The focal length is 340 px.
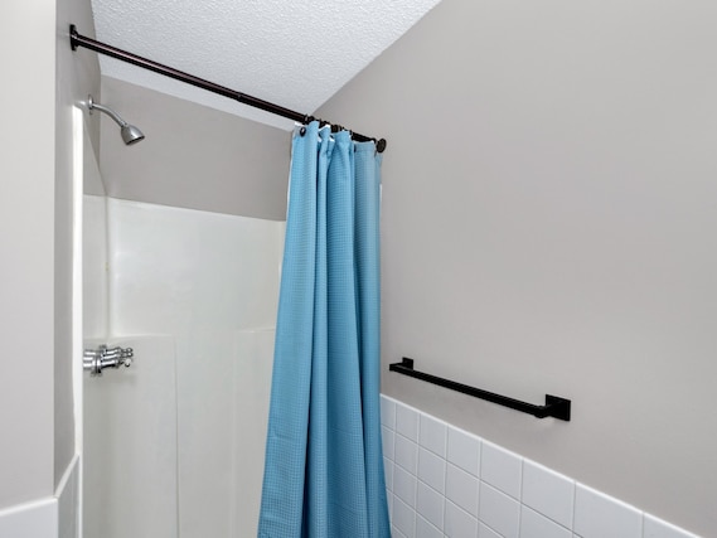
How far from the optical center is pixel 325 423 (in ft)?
3.31

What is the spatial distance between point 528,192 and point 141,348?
1.53 metres

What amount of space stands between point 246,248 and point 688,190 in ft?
5.20

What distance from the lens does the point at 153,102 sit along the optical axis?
1503mm

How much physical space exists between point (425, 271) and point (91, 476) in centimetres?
125

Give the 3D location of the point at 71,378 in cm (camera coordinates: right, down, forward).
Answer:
(-66, 25, 73)

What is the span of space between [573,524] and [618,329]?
425 millimetres

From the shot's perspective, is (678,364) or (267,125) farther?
(267,125)

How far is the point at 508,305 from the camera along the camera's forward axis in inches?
34.4

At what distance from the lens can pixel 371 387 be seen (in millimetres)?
1128

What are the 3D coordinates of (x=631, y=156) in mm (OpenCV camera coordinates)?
(535, -220, 686)

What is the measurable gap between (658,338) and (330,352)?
805 mm

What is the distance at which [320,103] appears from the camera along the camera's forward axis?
5.54ft

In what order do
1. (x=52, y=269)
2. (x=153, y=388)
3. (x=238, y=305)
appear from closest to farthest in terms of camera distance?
1. (x=52, y=269)
2. (x=153, y=388)
3. (x=238, y=305)

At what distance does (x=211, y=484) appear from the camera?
1520mm

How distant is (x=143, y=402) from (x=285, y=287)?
0.91m

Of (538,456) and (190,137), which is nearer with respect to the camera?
(538,456)

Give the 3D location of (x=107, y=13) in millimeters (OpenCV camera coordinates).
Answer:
(-843, -858, 1086)

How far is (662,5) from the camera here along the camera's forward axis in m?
0.65

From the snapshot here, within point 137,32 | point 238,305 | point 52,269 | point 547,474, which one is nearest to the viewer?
point 52,269

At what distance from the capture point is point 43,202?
0.60 m

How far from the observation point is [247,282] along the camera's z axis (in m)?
1.69

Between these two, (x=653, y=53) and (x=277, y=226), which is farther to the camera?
(x=277, y=226)
